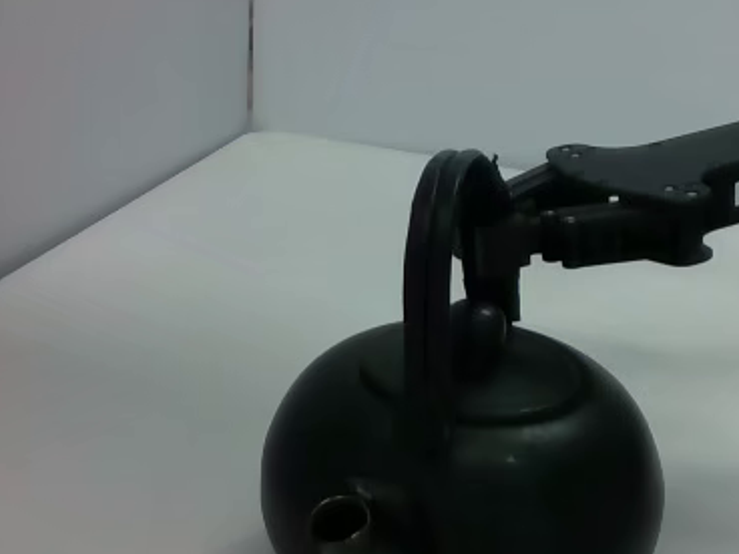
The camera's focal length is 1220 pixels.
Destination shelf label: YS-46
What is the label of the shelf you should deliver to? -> YS-46
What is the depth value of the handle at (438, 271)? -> 14.1 inches
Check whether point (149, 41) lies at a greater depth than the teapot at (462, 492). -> yes
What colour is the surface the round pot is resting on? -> White or light grey
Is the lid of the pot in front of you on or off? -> On
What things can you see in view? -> A dark teapot with an arched handle, a black robotic arm, and a pale surface with plain walls behind it.
